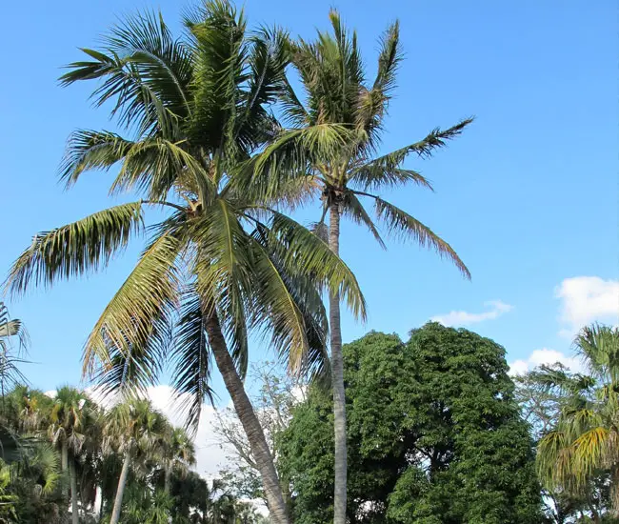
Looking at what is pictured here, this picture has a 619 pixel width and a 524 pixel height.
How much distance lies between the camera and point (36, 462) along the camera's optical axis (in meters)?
18.5

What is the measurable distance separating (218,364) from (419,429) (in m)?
12.2

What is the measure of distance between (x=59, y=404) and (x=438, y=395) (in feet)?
44.9

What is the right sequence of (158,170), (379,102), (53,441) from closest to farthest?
1. (158,170)
2. (379,102)
3. (53,441)

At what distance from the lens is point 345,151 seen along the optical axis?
39.8 ft

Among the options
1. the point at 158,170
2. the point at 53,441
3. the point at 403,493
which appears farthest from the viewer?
the point at 53,441

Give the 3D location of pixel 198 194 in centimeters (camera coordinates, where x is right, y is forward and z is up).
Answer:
(-150, 898, 91)

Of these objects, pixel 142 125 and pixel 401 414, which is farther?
pixel 401 414

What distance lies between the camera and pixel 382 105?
1304 centimetres

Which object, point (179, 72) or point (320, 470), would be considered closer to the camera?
point (179, 72)

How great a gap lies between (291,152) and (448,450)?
46.0ft

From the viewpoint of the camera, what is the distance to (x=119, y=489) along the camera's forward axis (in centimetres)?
2505

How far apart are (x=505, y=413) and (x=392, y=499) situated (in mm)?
4202

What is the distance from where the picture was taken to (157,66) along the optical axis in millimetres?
9398

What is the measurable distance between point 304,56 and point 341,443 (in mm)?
7611

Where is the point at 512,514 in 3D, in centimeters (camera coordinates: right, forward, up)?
(555, 1811, -690)

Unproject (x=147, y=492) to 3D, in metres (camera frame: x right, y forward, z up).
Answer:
(-7.14, 29.20, -10.12)

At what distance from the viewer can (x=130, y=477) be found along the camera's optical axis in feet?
97.6

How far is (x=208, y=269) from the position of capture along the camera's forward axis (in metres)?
8.37

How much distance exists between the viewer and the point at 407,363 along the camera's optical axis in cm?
2081

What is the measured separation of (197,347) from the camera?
10.0 metres

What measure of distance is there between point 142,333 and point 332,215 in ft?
21.7
